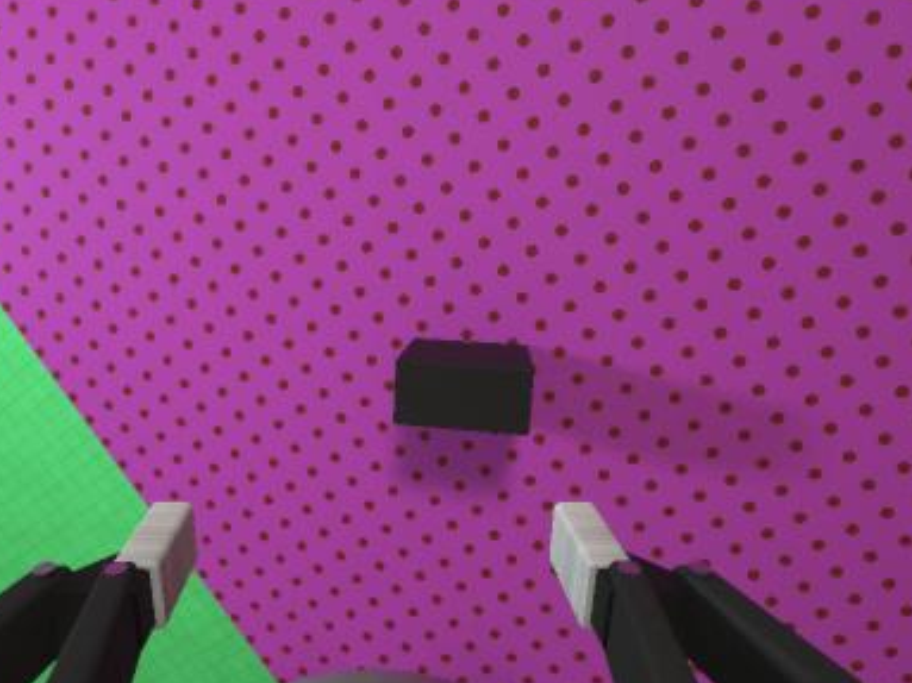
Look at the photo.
Where does the box near (465, 386) sit laterally compared with the fingertips?
A: 4.8 centimeters to the left
B: 4.8 centimeters to the right
B
Where does the spot at pixel (896, 422) sit laterally compared with the fingertips?
A: 30.9 centimeters to the right
B: 30.9 centimeters to the left
A
Where does the spot at pixel (856, 534) sit laterally compared with the fingertips?
A: 29.7 centimeters to the right
B: 29.7 centimeters to the left
A
How far past the fingertips, in the pointing direction, is the spot at pixel (856, 534)?
A: 11.0 centimeters
B: 48.0 centimeters
C: 18.0 centimeters
D: 29.4 centimeters
C
